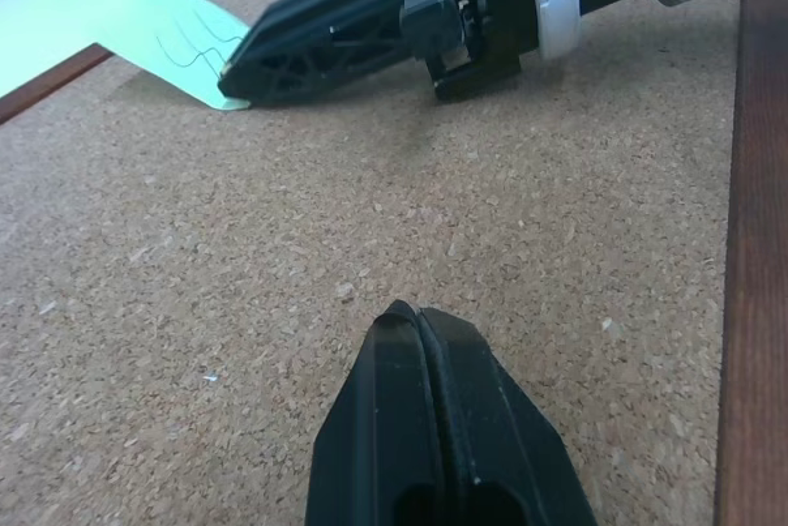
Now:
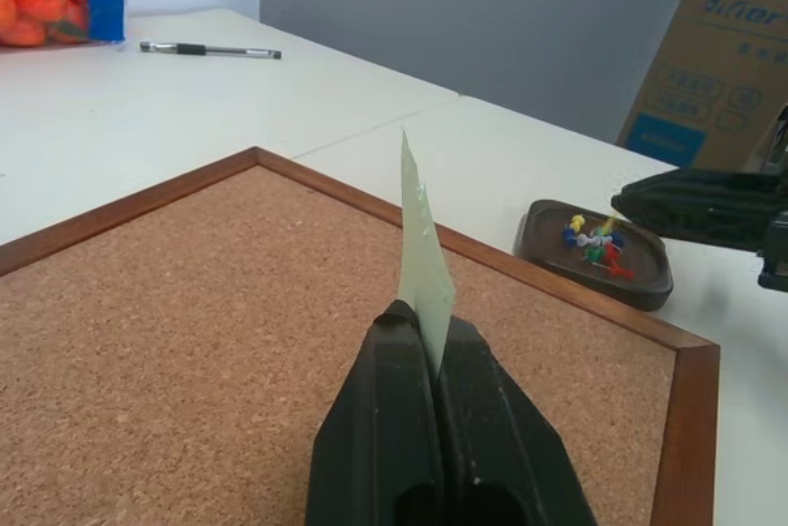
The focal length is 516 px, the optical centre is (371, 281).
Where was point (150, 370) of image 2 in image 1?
[167, 143]
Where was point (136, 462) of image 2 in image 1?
[171, 205]
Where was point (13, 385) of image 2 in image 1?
[44, 184]
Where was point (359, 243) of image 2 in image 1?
hidden
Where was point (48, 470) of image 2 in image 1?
[92, 228]
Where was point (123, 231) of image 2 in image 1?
[114, 60]
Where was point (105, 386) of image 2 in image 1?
[127, 164]
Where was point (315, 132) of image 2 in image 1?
out of view
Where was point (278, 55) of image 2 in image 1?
out of view
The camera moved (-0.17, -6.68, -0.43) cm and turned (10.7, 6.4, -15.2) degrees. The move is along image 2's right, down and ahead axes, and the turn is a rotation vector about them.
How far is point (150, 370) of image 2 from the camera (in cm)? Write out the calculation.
Same point in image 1: (167, 143)
Lens distortion: small
Corrected for the turn = (167, 143) rotated by (-10.7, -6.4, 15.2) degrees = (140, 182)
Shift in y = 182 − 370 = -188 px
Pixels from centre = 182 − 281 = -99 px
Depth = (focal length × move down − pixels from centre × move ahead) / shift = (516 × (-6.68) − (-99) × (-0.43)) / (-188) = (-3446.88 − 42.57) / (-188) = -3489.45 / (-188) = 18.6 cm
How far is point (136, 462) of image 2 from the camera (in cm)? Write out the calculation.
Same point in image 1: (171, 205)
Lens distortion: small
Corrected for the turn = (171, 205) rotated by (-10.7, -6.4, 15.2) degrees = (122, 241)
Shift in y = 241 − 462 = -221 px
Pixels from centre = 241 − 281 = -40 px
Depth = (focal length × move down − pixels from centre × move ahead) / shift = (516 × (-6.68) − (-40) × (-0.43)) / (-221) = (-3446.88 − 17.2) / (-221) = -3464.08 / (-221) = 15.7 cm
